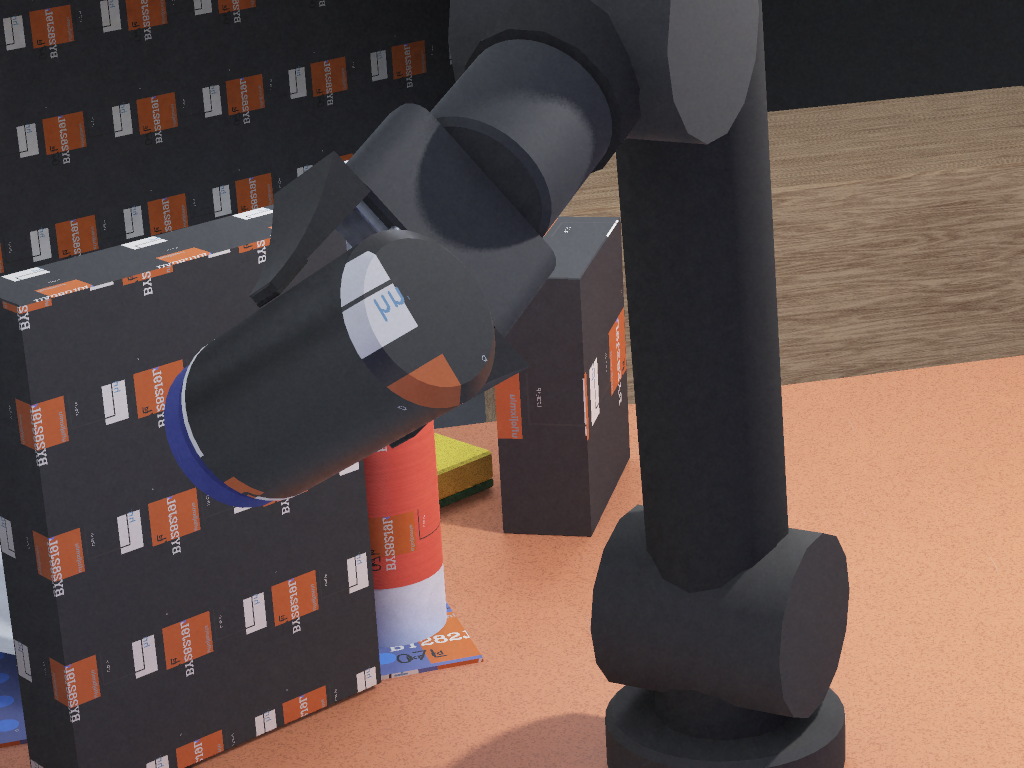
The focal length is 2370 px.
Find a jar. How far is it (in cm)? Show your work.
Position in the image: (331, 371)
Edge pixels: (277, 297), (378, 449)
Size in pixels = √((378 - 277)² + (449 - 297)²) = 182 px
Actual size ≈ 6.9 cm
Depth = focal length · actual size / size in pixels = 2370 · 6.9 / 182 = 89.9 cm
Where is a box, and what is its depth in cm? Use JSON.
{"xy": [567, 388], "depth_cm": 160.8}
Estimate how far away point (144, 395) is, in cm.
127.8
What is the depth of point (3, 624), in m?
1.53
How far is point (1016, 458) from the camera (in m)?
1.74
